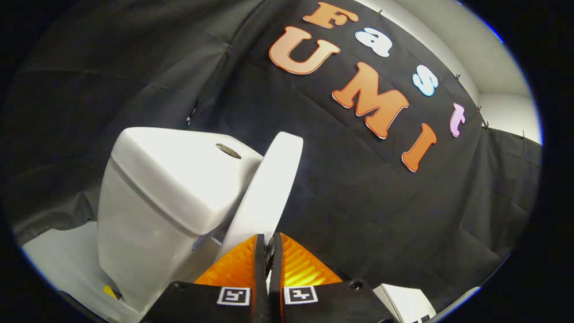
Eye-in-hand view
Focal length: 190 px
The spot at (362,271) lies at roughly 111.6 centimetres from the camera.
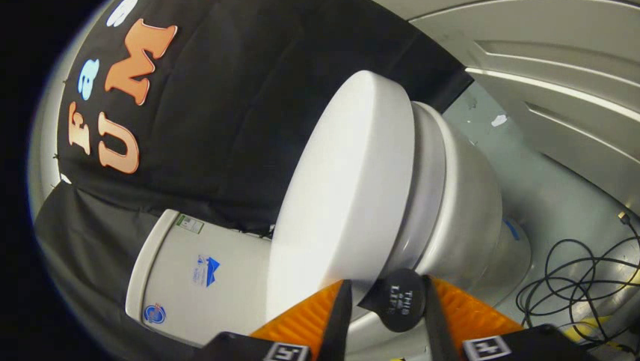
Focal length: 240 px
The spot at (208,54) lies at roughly 80.9 centimetres from the camera.
